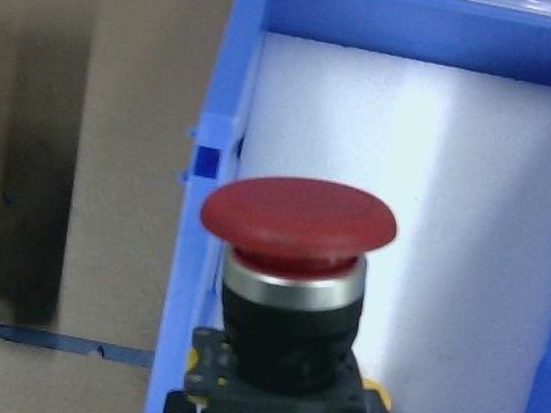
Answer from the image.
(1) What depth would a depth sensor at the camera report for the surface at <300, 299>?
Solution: about 12.4 cm
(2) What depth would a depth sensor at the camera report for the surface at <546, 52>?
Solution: about 28.6 cm
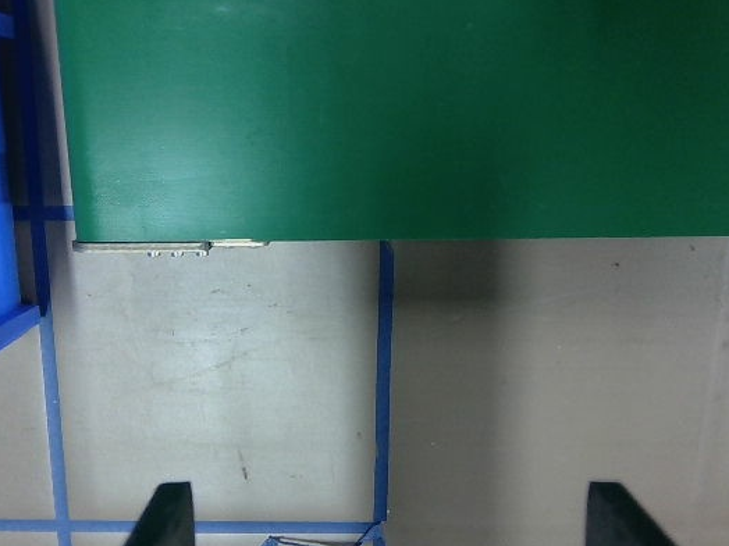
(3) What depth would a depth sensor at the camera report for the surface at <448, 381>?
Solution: about 46.9 cm
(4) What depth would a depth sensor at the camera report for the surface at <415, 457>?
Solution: about 48.1 cm
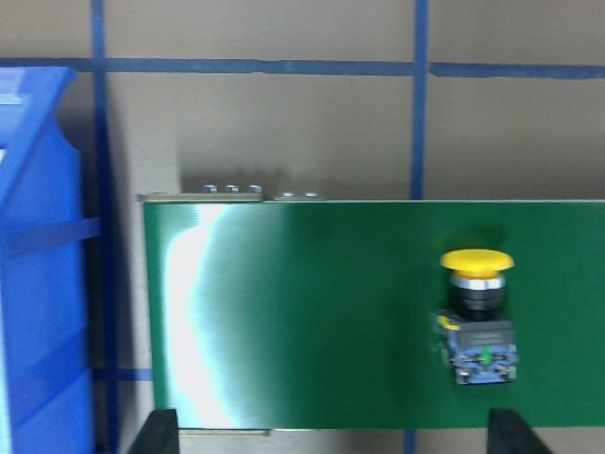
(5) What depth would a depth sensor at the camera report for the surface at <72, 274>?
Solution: about 36.6 cm
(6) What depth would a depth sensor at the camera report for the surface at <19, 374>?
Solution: about 29.1 cm
